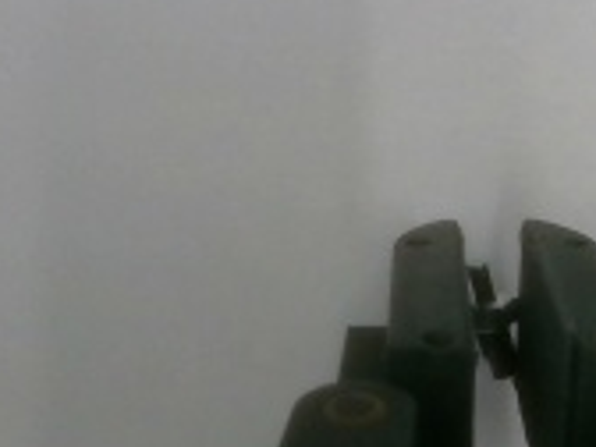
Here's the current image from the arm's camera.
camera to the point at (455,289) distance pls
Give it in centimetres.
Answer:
Roughly 8.1 cm
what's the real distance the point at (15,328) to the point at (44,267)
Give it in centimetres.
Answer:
Roughly 1.1 cm
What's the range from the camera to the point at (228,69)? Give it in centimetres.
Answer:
Roughly 12.8 cm
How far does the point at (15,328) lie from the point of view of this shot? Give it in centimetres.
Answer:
Roughly 13.3 cm
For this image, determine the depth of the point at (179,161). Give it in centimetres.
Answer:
Roughly 12.9 cm
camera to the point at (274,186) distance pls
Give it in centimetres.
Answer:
Roughly 12.6 cm
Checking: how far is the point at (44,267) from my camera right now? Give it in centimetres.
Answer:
Roughly 13.2 cm
